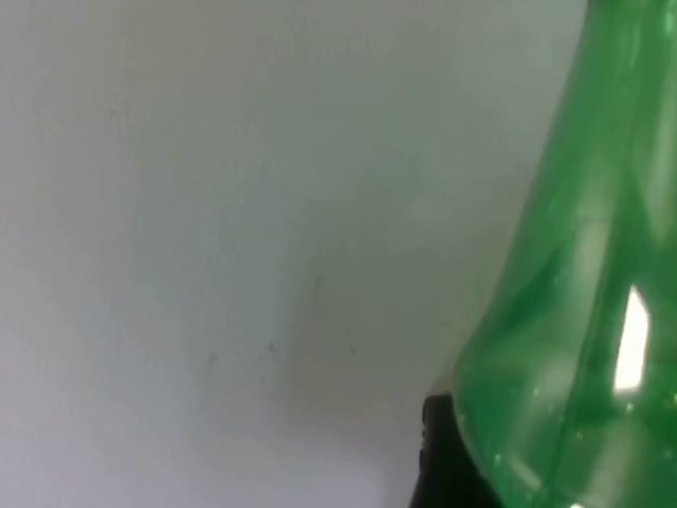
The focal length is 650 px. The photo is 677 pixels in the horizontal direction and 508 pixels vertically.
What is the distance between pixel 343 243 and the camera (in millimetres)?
111

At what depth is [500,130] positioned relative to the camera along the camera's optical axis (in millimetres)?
110

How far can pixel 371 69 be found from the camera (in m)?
0.105

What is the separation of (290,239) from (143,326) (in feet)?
0.099

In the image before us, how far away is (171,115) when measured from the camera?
10.4cm

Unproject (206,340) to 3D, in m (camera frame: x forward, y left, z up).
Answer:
(0.116, 0.024, -0.013)

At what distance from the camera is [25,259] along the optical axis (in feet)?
0.356

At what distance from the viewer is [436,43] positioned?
0.105 m

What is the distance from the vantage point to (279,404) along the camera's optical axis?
0.393ft

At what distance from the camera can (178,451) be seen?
0.123 metres

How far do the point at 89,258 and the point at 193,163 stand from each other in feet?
0.079

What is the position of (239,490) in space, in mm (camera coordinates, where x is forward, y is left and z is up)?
(127, 20, -44)

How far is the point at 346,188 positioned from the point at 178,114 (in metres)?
0.030

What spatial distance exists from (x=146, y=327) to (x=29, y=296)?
20mm

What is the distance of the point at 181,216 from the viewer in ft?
0.357

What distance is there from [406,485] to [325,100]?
76 millimetres

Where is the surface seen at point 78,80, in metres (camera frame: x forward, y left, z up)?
(0.101, 0.041, 0.028)
